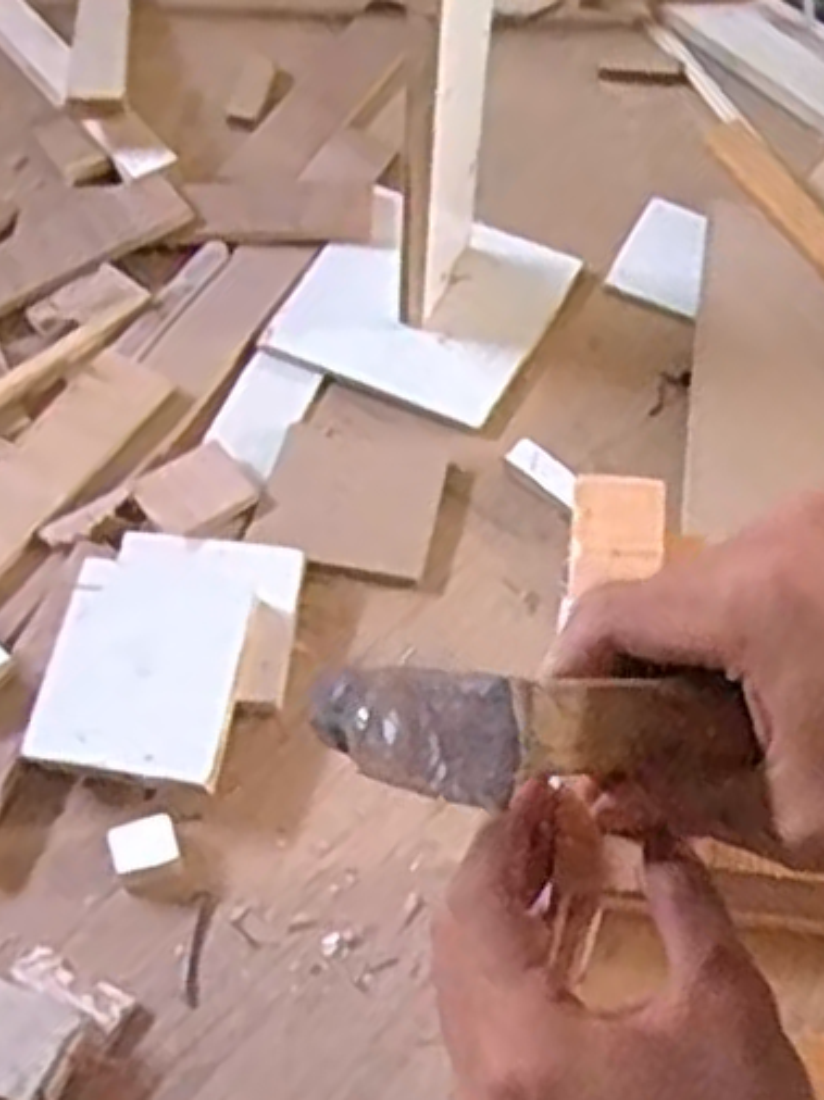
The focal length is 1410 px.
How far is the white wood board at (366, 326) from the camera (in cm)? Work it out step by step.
Edge pixels: (314, 260), (538, 344)
Actual size ≈ 15.2 cm
Apparent size = √((538 − 314)² + (344 − 260)²) = 239 px
Depth = focal length × actual size ÷ apparent size = 1410 × 15.2 ÷ 239 = 89.7 cm
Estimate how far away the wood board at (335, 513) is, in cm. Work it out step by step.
Edge pixels: (266, 481), (438, 519)
Actual size ≈ 10.2 cm
Apparent size = √((438 − 266)² + (519 − 481)²) = 176 px
Depth = focal length × actual size ÷ apparent size = 1410 × 10.2 ÷ 176 = 81.7 cm
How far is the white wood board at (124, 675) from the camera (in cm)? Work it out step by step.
Edge pixels: (160, 562), (121, 777)
Actual size ≈ 11.2 cm
Apparent size = √((160 − 121)² + (777 − 562)²) = 219 px
Depth = focal length × actual size ÷ apparent size = 1410 × 11.2 ÷ 219 = 72.1 cm
